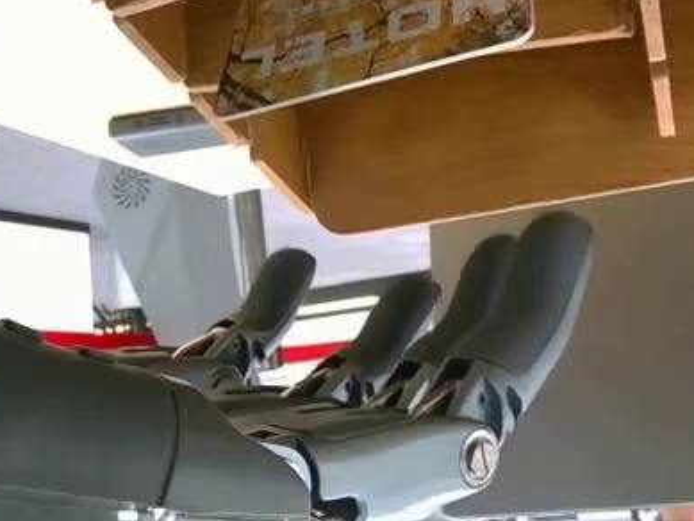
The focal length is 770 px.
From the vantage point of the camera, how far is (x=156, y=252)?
63.45 inches

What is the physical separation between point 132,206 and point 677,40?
1.538 m

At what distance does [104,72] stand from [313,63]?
35.8 centimetres

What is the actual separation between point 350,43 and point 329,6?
0.014 metres

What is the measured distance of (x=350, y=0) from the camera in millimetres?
138

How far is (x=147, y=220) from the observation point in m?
1.619

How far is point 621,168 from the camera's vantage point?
194 millimetres

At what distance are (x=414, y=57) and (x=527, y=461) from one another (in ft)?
0.862

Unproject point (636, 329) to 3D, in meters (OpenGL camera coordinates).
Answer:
(0.134, -0.032, -0.345)

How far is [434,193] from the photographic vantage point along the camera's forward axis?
8.41 inches

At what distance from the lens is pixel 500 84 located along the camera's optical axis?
210 mm

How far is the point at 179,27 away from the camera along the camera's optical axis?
18.3 cm

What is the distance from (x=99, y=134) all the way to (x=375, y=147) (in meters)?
0.382

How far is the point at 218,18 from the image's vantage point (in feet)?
0.605

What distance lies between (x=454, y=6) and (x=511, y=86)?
8.9 centimetres

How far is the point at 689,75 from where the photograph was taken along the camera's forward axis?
0.624 feet

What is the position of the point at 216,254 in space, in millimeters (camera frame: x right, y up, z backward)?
(-261, 14, -1598)

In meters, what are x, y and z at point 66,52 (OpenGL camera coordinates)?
(-0.151, 0.113, -0.427)
